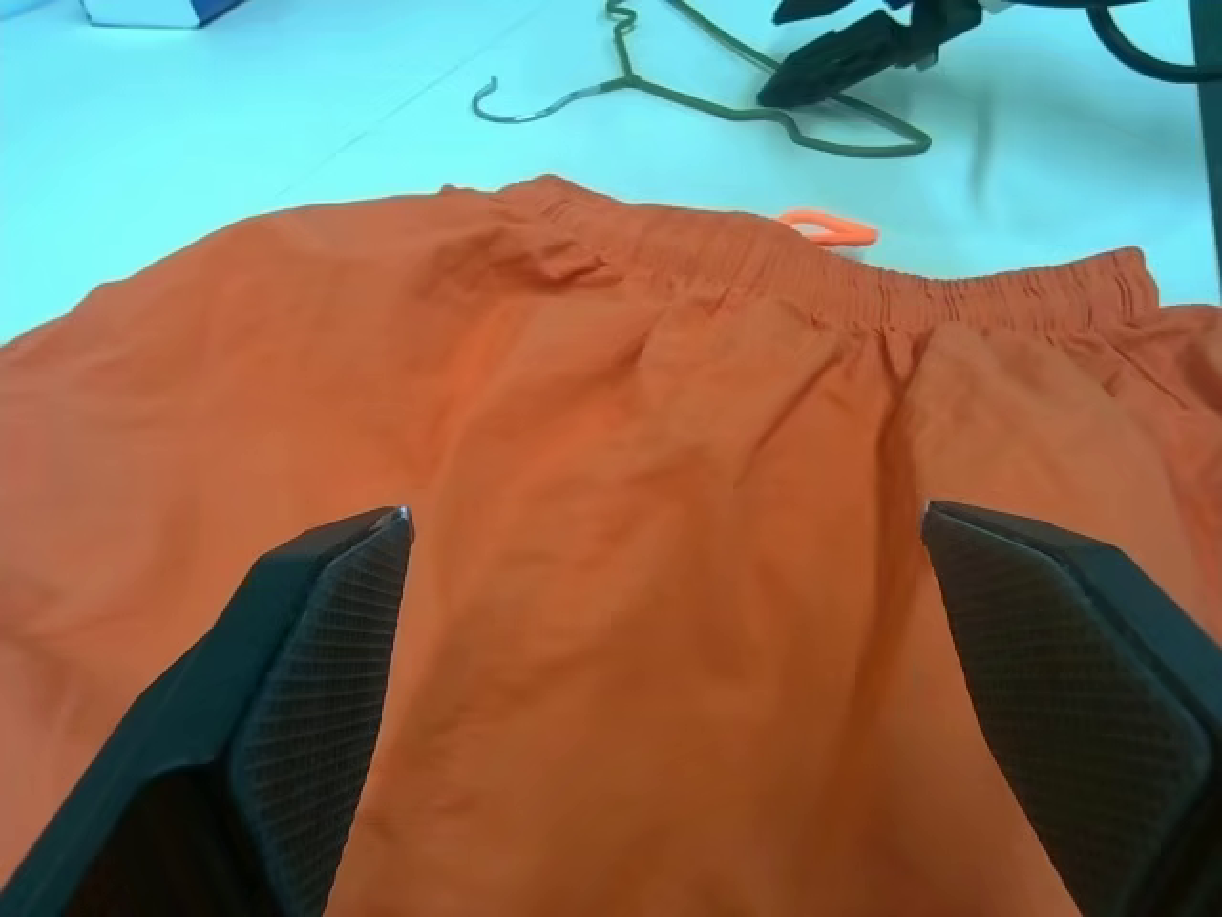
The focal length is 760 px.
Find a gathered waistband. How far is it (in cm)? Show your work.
Pixel: (722, 253)
Edges: (575, 235), (1156, 308)
Size in pixels = √((1156 − 575)² + (308 − 235)²) = 586 px
Physical size ≈ 17.7 cm
Depth = focal length × physical size / size in pixels = 760 × 17.7 / 586 = 23.0 cm
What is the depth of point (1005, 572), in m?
0.083
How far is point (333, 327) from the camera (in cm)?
23.0
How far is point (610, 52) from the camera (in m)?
0.441
